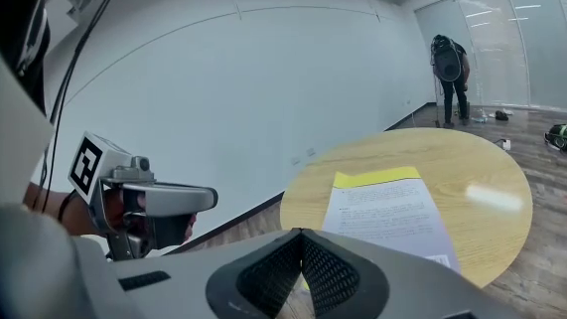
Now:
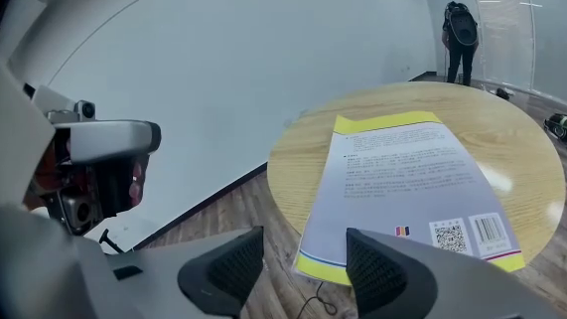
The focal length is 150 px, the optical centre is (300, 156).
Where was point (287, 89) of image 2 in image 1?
[295, 129]
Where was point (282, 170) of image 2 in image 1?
[292, 216]
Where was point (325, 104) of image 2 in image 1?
[328, 153]
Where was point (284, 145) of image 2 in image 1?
[293, 193]
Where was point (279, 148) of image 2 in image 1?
[290, 196]
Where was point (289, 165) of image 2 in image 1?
[298, 213]
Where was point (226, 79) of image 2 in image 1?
[240, 118]
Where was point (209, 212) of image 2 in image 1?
[214, 243]
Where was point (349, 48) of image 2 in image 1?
[351, 88]
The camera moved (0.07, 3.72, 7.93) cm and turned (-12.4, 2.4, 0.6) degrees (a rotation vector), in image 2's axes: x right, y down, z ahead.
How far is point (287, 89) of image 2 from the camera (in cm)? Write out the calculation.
Same point in image 1: (295, 129)
Lens distortion: small
With the camera's turn undone = (295, 129) rotated by (12.4, -2.4, -0.6) degrees = (288, 94)
Parallax in y = 94 − 89 = 5 px, too small to triangulate
Estimated depth ≈ 148.7 cm
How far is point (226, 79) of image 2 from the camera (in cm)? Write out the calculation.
Same point in image 1: (240, 118)
Lens distortion: too large to triangulate
Estimated depth ≈ 118.1 cm
